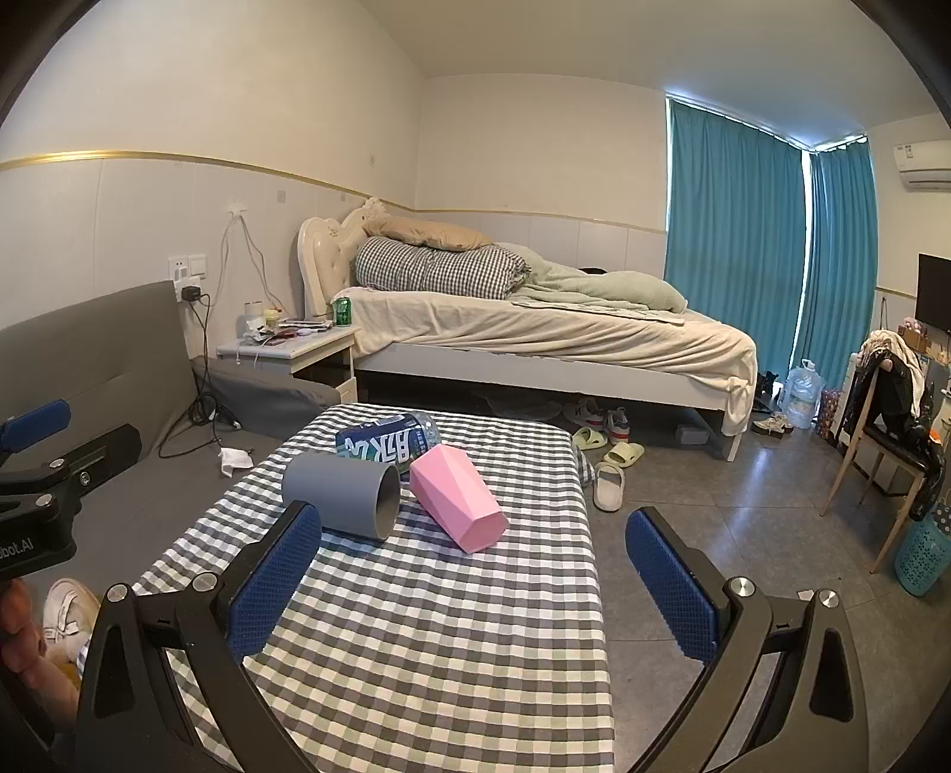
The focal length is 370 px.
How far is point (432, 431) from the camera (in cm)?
41.3
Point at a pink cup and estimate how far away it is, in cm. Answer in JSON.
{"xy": [457, 498], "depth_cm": 30.8}
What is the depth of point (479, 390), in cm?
190.0
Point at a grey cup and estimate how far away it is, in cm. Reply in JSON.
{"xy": [342, 495], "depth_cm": 29.1}
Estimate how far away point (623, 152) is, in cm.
233.6
